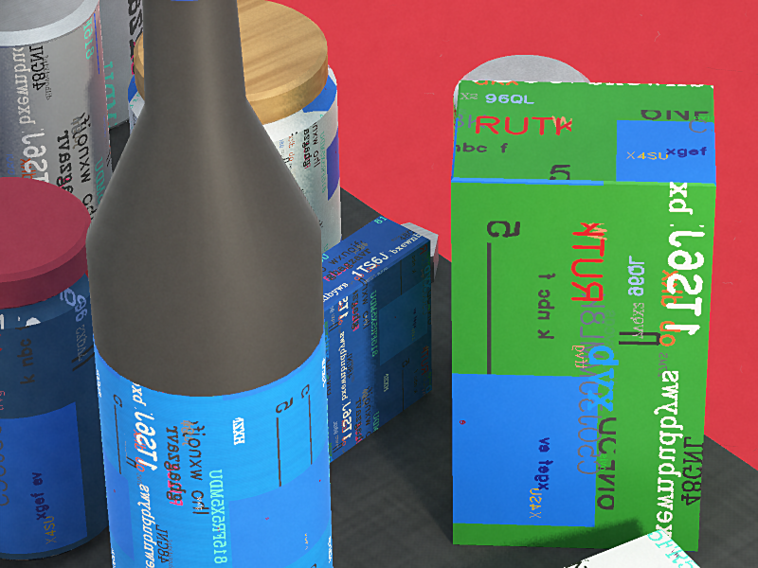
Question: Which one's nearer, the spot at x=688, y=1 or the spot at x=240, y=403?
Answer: the spot at x=240, y=403

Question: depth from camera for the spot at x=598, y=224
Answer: 116.6cm

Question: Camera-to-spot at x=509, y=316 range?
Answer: 119.2cm

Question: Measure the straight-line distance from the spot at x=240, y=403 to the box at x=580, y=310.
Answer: 15.3cm

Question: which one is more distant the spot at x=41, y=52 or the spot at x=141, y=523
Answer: the spot at x=41, y=52

